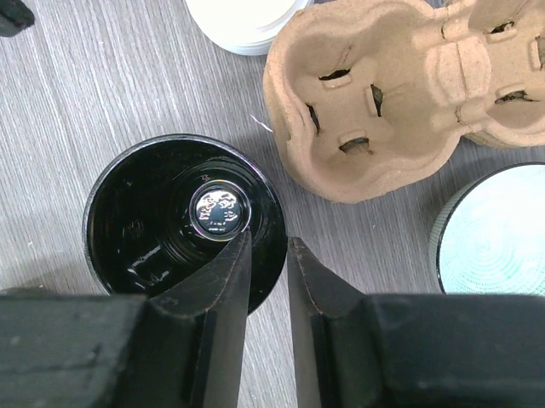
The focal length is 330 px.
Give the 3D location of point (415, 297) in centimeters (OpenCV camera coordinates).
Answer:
(1.5, 1.0, 3.5)

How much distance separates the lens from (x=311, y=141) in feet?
0.591

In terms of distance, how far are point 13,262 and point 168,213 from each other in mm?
158

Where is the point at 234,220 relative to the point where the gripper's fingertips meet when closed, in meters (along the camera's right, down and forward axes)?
(-0.023, -0.007, 0.069)

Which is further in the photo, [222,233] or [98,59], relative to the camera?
[98,59]

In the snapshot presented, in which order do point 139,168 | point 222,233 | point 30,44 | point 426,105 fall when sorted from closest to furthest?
point 139,168
point 426,105
point 222,233
point 30,44

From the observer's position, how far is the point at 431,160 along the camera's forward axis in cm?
18.7

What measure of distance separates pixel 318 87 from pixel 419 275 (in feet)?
0.535

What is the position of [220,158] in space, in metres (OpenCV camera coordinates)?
(-0.031, -0.026, 0.193)

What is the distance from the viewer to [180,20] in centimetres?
24.1

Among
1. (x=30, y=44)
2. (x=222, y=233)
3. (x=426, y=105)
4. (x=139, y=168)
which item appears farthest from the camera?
(x=30, y=44)

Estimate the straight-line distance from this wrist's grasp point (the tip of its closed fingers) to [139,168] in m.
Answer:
0.071

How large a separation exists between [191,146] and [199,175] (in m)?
0.043

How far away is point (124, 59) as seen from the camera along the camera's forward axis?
24.4 cm

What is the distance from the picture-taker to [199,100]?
9.71 inches

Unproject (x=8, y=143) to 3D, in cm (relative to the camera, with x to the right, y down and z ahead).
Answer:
(-20.0, -4.6, 24.9)

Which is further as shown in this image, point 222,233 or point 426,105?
point 222,233

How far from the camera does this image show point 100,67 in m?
0.244

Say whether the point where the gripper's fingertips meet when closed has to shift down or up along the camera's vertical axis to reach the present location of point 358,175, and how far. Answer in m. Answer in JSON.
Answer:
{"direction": "up", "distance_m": 0.034}

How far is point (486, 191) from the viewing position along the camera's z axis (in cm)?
21.1

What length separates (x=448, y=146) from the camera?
0.187 m

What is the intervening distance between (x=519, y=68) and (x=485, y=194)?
0.292ft

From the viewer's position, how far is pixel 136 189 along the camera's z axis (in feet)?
0.550

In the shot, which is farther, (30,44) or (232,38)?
(30,44)

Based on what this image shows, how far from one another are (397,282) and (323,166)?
121mm

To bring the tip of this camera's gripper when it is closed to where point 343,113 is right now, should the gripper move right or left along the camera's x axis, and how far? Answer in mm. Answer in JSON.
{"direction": "right", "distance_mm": 49}

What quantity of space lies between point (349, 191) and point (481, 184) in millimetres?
82
